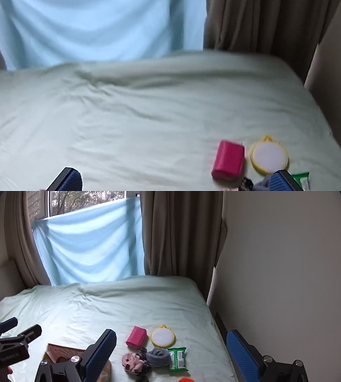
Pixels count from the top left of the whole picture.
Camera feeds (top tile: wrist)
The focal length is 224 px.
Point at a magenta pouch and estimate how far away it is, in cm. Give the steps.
Position in the image: (228, 159)
Endpoints: (214, 158), (243, 165)
Size in pixels = sqrt((243 - 214)**2 + (165 - 158)**2) = 30 px
Real size ~ 7.6 cm
Depth = focal length * real size / size in pixels = 224 * 7.6 / 30 = 56.7 cm
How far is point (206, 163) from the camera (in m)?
0.576
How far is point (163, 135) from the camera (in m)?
0.650
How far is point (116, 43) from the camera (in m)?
1.034
